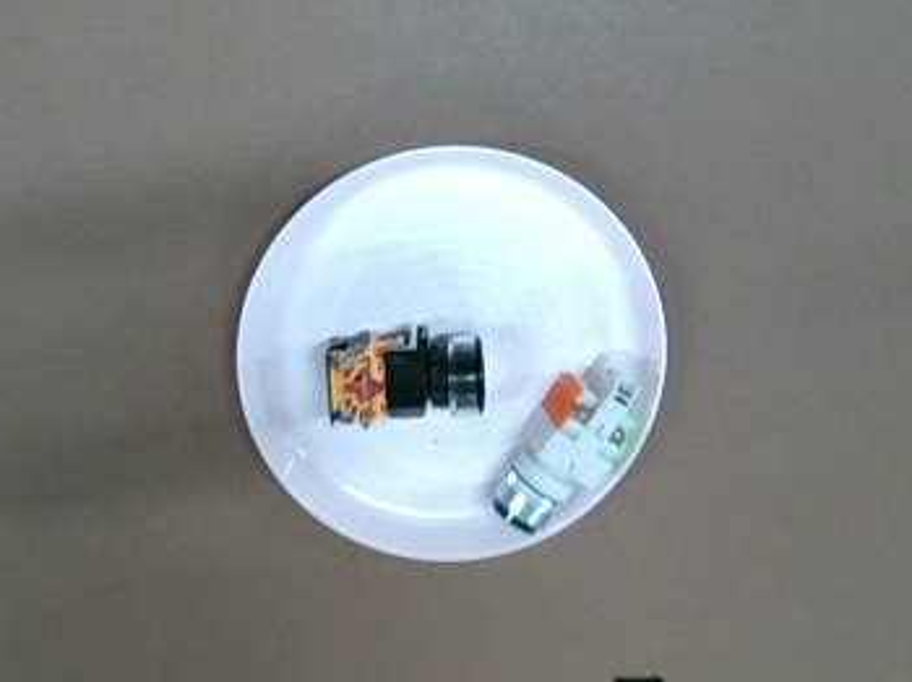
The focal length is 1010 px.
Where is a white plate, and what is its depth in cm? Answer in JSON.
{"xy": [454, 238], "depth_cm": 43.6}
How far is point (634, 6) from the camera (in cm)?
41.7
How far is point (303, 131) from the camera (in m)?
0.43
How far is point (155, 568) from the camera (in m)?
0.47
